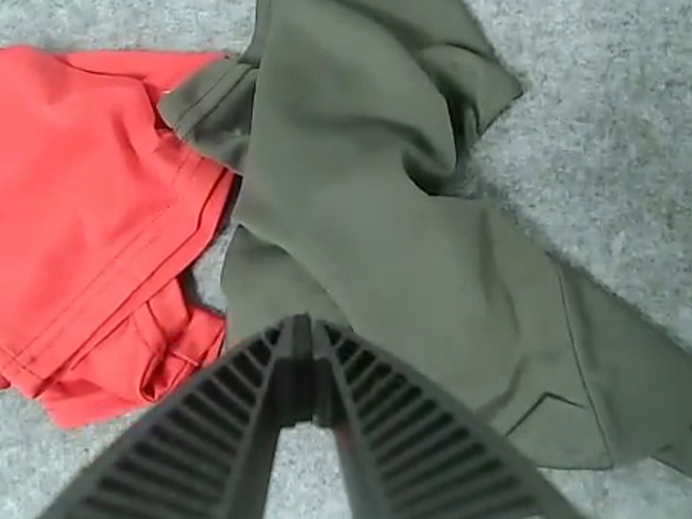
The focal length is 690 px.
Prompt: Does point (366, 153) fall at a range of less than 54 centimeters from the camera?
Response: Yep

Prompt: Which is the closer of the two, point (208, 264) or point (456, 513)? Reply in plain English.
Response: Should be point (456, 513).

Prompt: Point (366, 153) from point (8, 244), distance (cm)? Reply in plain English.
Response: Close to 17.4 centimeters.

